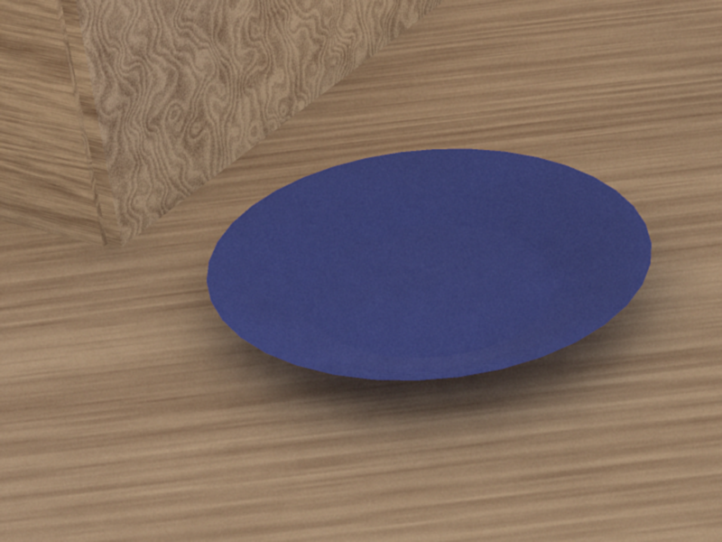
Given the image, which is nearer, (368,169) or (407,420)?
(407,420)

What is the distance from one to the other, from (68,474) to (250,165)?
261mm

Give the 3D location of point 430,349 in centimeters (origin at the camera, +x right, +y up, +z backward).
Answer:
(3.0, -3.3, -75.2)

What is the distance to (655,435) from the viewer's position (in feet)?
2.27

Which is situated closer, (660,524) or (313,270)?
(660,524)

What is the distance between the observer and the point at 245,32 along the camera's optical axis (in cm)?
91.1

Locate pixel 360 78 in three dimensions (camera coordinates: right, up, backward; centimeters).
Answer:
(0.0, 10.9, -100.0)

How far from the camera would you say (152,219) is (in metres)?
0.88

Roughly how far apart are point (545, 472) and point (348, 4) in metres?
0.39

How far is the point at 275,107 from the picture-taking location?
0.95 metres

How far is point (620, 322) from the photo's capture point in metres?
0.76

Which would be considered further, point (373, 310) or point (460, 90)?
point (460, 90)

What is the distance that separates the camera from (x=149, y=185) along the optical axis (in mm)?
868

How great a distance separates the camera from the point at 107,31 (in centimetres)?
81.7

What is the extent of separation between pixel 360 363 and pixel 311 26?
0.944ft

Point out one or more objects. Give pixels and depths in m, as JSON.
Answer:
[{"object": "plate", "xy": [429, 264], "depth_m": 0.812}]

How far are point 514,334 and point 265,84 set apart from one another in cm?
24.9

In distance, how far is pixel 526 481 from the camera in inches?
26.64
